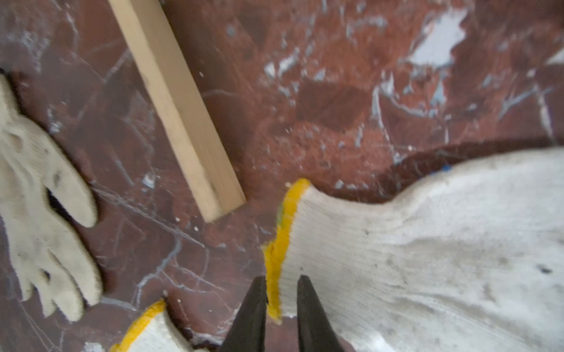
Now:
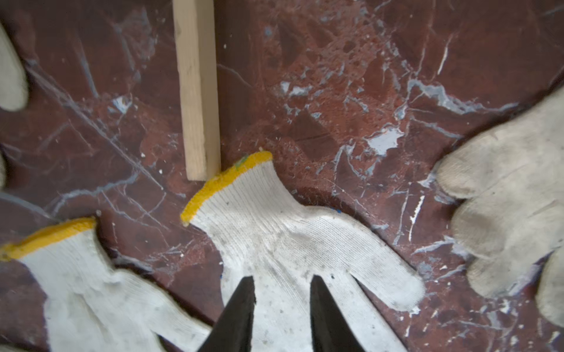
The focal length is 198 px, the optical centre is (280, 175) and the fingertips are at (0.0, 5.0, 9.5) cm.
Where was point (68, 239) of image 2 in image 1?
[146, 328]
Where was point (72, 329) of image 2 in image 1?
out of view
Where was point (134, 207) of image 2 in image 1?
[189, 275]
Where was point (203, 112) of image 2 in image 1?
[192, 143]
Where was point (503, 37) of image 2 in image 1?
out of view
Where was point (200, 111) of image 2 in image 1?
[189, 142]
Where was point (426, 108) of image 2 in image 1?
out of view
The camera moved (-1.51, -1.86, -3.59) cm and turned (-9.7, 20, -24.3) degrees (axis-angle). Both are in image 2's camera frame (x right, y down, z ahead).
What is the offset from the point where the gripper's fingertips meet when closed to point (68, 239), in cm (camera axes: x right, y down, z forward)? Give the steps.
Match in image 1: (146, 328)
Lens distortion: small
Without the rotation = (146, 328) rotated by (9.7, -20, 24.3) degrees = (-39, 231)
Parallax in x = -39 - 68 = -107 px
Pixels from centre = -39 - 280 = -319 px
Depth = (focal length * move right - pixels from centre * move ahead) / parallax = (198 * (-1.51) - (-319) * (-3.59)) / (-107) = (-298.98 - 1145.21) / (-107) = -1444.19 / (-107) = 13.5 cm
Right of the camera ≈ -14.6 cm
Down from the camera ≈ 4.1 cm
Offset = (right, down, depth) - fingertips = (-14.6, 4.1, 13.5) - (0.0, 5.0, 9.5) = (-14.6, -0.9, 4.0) cm
Between the fingers? no
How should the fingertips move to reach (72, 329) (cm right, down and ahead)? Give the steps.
Match in image 1: out of view, so can't triangulate
Depth by eye ≈ 16.0 cm
Right of the camera ≈ -16.9 cm
Down from the camera ≈ 11.7 cm
Offset = (right, down, depth) - fingertips = (-16.9, 11.7, 16.0) - (0.0, 5.0, 9.5) = (-16.9, 6.7, 6.5) cm
Between the fingers? no
